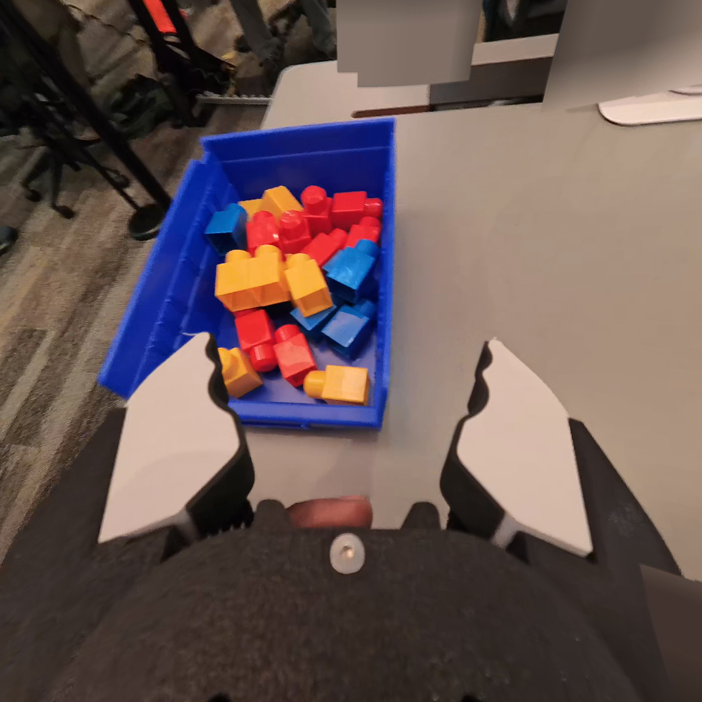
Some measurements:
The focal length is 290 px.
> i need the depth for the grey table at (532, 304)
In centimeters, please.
~30.3 centimeters
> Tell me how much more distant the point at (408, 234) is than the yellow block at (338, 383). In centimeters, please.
~9.9 centimeters
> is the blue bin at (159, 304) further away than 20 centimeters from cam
yes
